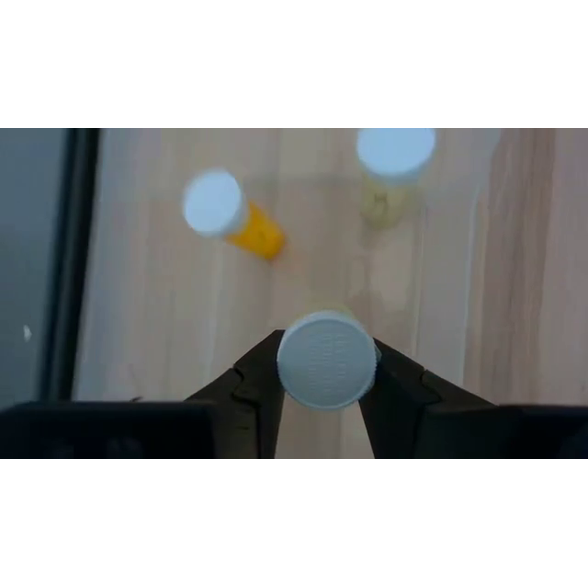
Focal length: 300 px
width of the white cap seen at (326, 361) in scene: 1.0 in
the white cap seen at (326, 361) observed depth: 3.1 in
